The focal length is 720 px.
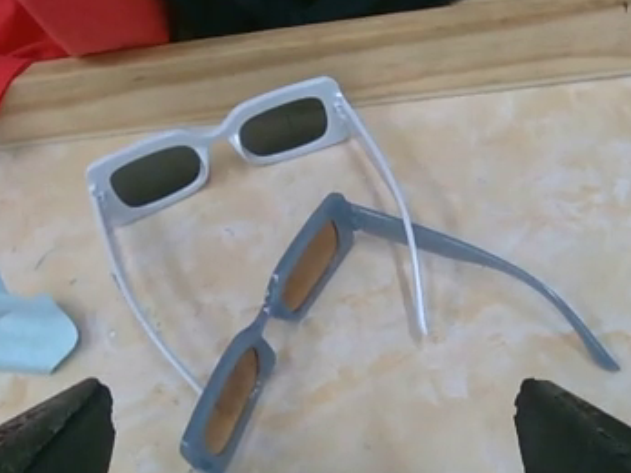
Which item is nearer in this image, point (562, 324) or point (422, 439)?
point (422, 439)

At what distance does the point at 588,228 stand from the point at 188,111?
0.788 ft

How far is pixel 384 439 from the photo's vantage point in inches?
12.32

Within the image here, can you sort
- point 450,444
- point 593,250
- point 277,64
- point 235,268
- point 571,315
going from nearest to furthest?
point 450,444
point 571,315
point 593,250
point 235,268
point 277,64

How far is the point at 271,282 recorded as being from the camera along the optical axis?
1.054 feet

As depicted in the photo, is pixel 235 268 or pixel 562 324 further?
pixel 235 268

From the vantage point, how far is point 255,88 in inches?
16.74

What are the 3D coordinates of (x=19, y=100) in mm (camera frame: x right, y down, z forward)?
(-176, -80, 435)

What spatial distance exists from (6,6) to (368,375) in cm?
31.3

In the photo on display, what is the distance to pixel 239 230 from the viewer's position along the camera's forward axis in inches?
15.60

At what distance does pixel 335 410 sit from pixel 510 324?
0.093m

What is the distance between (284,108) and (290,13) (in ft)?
0.224

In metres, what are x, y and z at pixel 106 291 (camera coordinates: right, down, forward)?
(-0.113, 0.030, 0.388)

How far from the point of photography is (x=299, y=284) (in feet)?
1.116

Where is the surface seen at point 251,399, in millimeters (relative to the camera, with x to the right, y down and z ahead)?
(-30, 76, 330)

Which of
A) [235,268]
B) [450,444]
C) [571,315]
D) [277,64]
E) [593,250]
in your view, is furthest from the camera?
[277,64]

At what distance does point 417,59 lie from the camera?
16.13 inches

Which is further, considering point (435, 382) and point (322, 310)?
point (322, 310)

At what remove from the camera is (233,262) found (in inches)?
15.13

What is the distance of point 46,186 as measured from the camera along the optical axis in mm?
442

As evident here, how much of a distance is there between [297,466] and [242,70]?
0.736 ft

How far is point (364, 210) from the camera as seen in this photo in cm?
34.8

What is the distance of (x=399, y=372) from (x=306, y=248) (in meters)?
0.072
